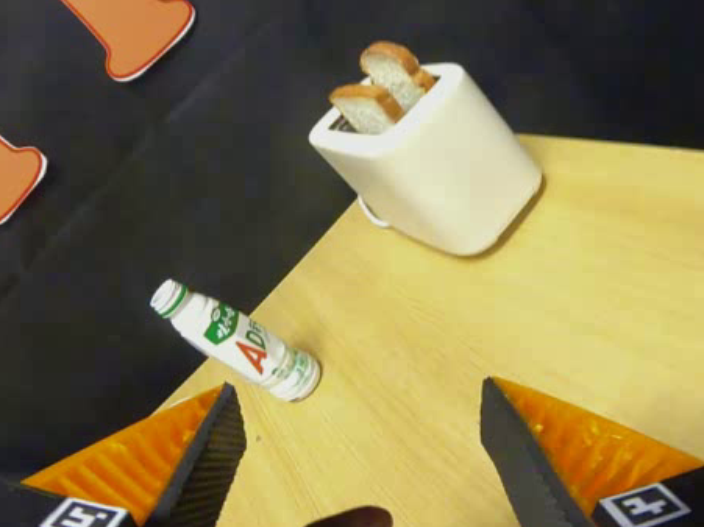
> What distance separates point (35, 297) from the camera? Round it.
About 71 centimetres.
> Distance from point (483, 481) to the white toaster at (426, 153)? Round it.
About 26 centimetres.
